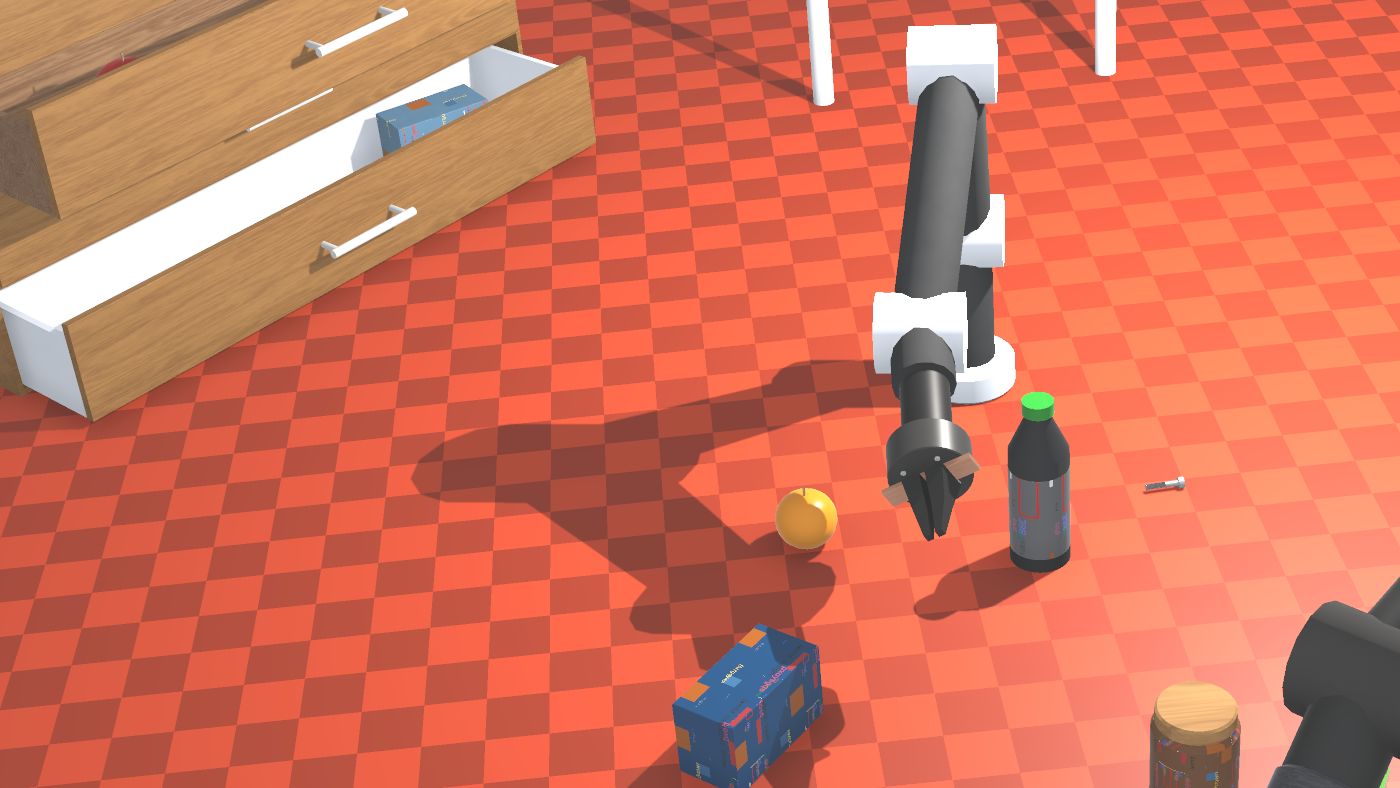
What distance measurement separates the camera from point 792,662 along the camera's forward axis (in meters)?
2.011

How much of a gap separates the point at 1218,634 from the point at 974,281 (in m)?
0.486

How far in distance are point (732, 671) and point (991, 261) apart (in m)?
0.597

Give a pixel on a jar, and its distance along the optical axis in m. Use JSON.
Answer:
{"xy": [1194, 738], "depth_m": 1.817}

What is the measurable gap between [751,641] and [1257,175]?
44.47 inches

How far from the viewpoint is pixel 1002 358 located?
247.4 centimetres

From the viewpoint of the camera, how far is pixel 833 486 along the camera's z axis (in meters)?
2.363

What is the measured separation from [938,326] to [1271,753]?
477mm

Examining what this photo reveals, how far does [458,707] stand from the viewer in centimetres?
212.1

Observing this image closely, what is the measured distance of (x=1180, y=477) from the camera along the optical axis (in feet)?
7.551

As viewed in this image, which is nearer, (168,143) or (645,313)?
(168,143)

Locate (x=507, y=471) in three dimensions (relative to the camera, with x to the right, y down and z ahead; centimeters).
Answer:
(-20.2, 8.1, 244.1)

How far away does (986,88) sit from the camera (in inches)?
86.52

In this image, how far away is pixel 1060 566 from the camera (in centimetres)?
221.3

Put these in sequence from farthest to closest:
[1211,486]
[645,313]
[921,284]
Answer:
1. [645,313]
2. [1211,486]
3. [921,284]

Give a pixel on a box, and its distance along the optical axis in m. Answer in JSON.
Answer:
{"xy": [748, 708], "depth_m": 1.965}

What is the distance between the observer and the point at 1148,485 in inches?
90.60

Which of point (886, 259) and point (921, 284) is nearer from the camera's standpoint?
point (921, 284)

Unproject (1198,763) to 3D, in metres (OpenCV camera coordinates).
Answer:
(0.391, 0.290, 1.826)
